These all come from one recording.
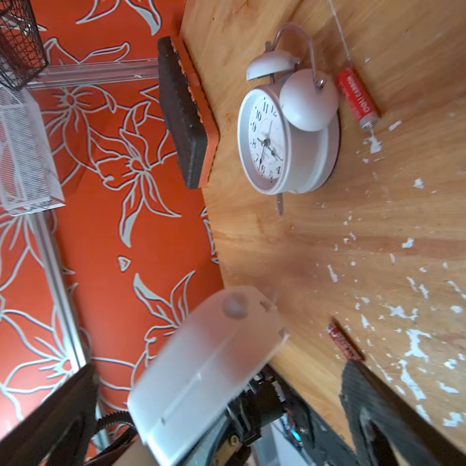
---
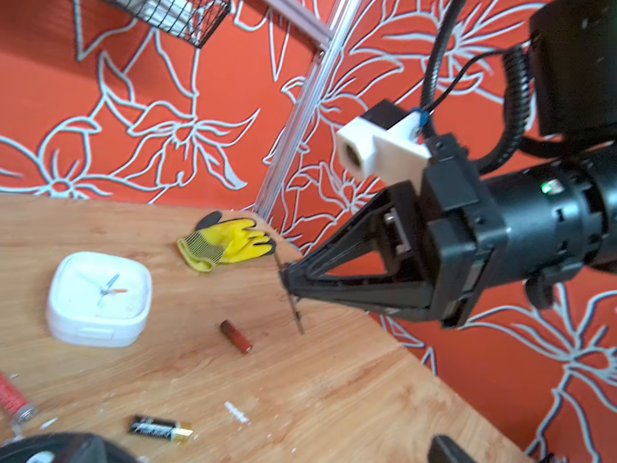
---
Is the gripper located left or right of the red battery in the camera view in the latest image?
Right
